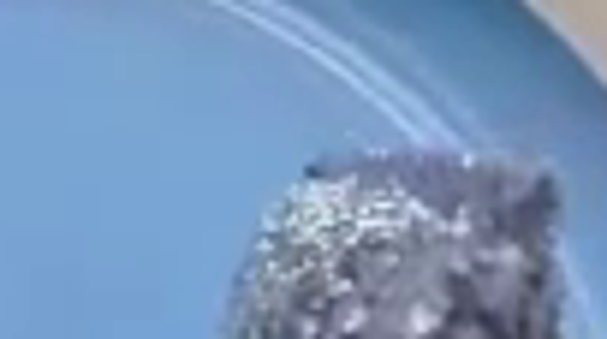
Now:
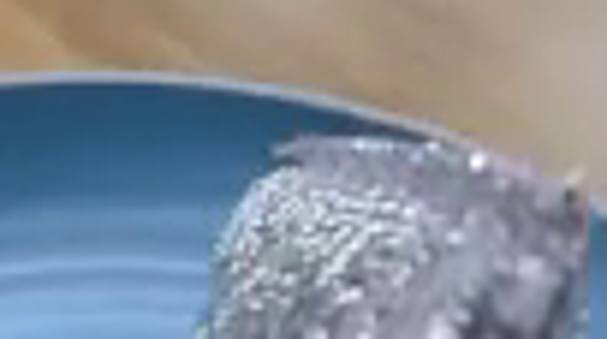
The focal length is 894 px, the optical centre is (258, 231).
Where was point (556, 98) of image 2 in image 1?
out of view
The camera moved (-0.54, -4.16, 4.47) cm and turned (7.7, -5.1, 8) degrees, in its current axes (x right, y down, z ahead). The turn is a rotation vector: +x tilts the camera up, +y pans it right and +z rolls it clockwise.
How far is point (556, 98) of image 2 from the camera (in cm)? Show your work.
Same point in image 1: out of view, so can't triangulate
Estimated depth ≈ 23.0 cm
